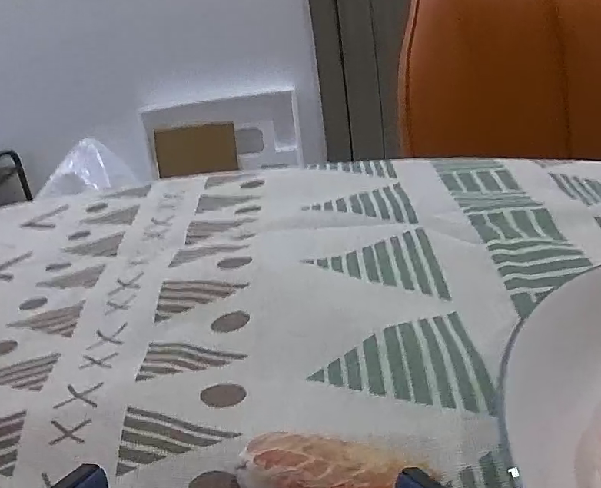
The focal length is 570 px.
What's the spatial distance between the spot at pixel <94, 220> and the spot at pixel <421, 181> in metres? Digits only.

0.24

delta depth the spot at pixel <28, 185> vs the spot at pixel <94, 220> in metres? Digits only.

1.36

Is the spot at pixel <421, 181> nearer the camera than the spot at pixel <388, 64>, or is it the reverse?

spot at pixel <421, 181>

